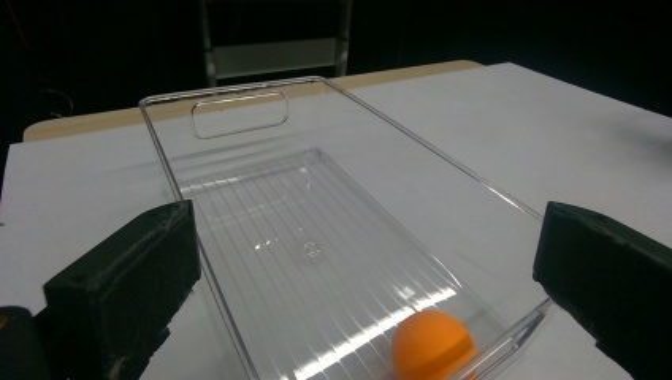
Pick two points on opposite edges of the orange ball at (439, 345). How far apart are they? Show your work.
Real size ~ 3.9 cm
Edges: (392, 345), (473, 345)
Size in the image = 473 - 392 = 81 px
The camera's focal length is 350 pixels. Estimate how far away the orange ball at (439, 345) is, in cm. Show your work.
Depth = focal length * real size / size in the image = 350 * 3.9 / 81 = 16.9 cm
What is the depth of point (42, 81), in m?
1.328
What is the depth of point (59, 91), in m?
1.342
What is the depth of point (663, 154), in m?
0.433
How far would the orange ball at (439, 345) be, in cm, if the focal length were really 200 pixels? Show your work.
Depth = focal length * real size / size in the image = 200 * 3.9 / 81 = 9.6 cm
